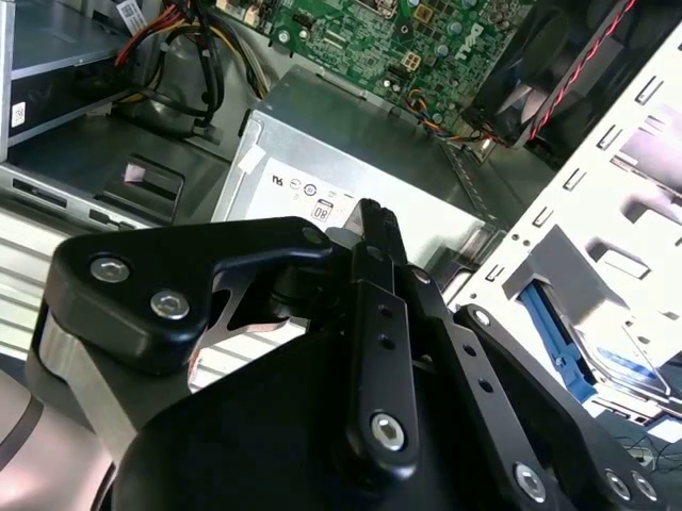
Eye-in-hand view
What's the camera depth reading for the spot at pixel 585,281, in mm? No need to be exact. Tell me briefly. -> Its depth is about 288 mm.
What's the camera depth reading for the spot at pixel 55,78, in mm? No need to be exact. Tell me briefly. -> Its depth is about 232 mm.
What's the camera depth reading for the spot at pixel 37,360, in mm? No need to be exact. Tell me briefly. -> Its depth is about 80 mm.
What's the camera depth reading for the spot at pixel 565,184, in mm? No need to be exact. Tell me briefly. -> Its depth is about 194 mm.
